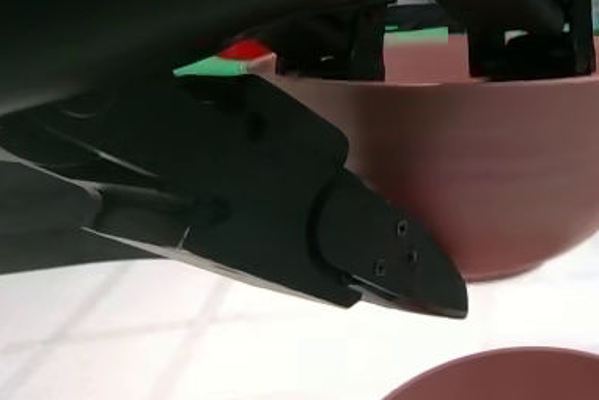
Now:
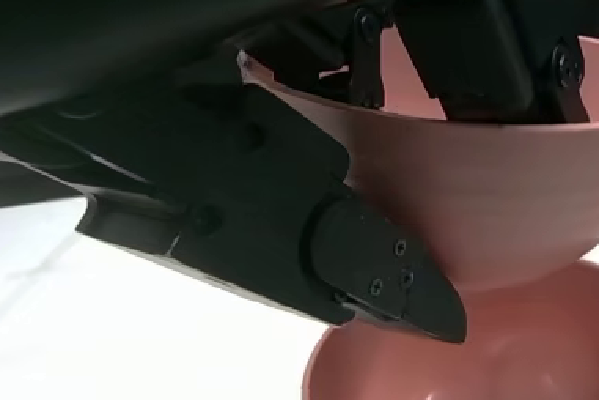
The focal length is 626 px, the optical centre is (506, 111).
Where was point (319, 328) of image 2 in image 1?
out of view
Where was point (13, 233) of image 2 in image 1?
[29, 299]
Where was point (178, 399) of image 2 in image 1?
out of view
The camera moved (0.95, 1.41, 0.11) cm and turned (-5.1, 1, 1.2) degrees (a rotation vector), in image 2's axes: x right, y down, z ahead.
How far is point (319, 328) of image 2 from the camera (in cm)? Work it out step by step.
Same point in image 1: out of view, so can't triangulate
Depth by eye: about 31.5 cm
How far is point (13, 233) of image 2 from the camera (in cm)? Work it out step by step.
Same point in image 1: (29, 299)
Lens distortion: too large to triangulate
Depth by eye: about 44.9 cm
